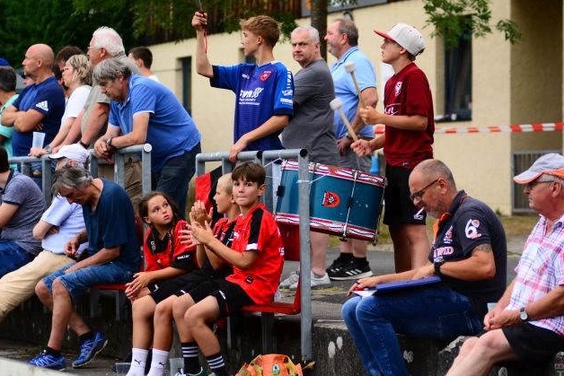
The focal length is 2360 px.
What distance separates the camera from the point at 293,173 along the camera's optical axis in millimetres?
13954

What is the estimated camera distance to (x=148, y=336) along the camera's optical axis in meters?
14.7

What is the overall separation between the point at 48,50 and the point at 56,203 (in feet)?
10.8

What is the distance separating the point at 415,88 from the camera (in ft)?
46.8

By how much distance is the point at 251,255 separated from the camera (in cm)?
1340

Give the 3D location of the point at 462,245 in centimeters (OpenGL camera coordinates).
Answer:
(90, -29, -1177)

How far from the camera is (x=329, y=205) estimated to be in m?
13.8

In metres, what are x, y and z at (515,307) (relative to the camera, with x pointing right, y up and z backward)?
(1.08, -0.55, -10.92)

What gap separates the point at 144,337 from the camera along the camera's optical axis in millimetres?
14626

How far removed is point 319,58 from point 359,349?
186 inches

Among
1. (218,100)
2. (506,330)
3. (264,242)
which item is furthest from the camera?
(218,100)

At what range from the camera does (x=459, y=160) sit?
132ft

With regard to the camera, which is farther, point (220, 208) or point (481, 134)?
point (481, 134)

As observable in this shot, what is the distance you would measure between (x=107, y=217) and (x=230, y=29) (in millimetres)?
15852

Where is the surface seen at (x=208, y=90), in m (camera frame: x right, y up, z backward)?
(-1.67, 2.24, -53.91)

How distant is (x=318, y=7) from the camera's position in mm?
26978

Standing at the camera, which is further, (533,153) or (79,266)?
(533,153)

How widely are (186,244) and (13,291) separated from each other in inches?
123

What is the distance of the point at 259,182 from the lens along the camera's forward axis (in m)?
13.7

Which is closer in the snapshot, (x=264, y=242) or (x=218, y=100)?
(x=264, y=242)

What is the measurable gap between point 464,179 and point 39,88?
20623 mm

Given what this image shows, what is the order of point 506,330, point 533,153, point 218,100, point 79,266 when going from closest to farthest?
point 506,330 < point 79,266 < point 533,153 < point 218,100

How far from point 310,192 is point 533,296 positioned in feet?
10.6
